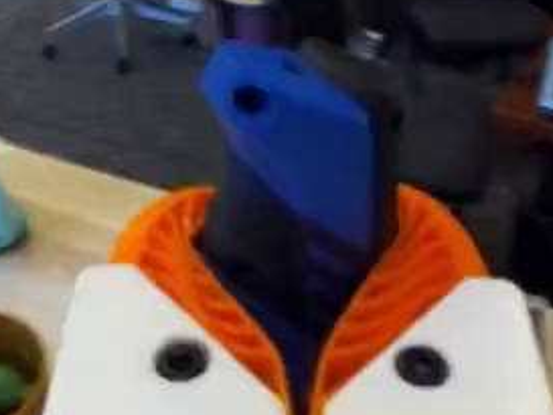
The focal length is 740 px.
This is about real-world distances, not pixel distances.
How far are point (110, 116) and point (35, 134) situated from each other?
0.274 metres

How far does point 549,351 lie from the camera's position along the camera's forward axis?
2.336ft

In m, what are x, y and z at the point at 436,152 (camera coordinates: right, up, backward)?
(0.373, 0.129, -1.726)

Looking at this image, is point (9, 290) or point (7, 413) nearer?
point (7, 413)

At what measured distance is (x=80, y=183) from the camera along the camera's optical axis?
92.0 cm

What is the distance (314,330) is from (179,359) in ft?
0.123

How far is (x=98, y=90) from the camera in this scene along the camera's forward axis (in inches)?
111.62

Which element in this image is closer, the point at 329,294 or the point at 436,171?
the point at 329,294

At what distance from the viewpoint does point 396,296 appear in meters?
0.136

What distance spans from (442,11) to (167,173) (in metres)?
0.998

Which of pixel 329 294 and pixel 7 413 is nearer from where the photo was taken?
pixel 329 294

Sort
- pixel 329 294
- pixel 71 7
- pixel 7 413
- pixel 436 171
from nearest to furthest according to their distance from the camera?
pixel 329 294 < pixel 7 413 < pixel 436 171 < pixel 71 7

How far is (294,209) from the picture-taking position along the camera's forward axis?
0.151m

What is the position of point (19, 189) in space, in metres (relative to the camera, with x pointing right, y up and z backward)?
(-0.314, 0.023, -0.906)

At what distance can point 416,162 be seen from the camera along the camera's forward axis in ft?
5.549

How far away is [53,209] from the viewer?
873 mm

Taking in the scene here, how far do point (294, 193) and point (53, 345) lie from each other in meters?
0.596

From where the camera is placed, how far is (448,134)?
5.910 ft

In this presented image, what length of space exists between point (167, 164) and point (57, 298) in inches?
66.28

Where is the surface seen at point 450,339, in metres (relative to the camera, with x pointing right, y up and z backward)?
(0.029, -0.022, -0.125)

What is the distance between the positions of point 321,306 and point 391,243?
1.9 cm

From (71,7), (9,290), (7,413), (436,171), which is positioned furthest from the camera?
(71,7)

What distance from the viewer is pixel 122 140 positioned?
8.266 feet
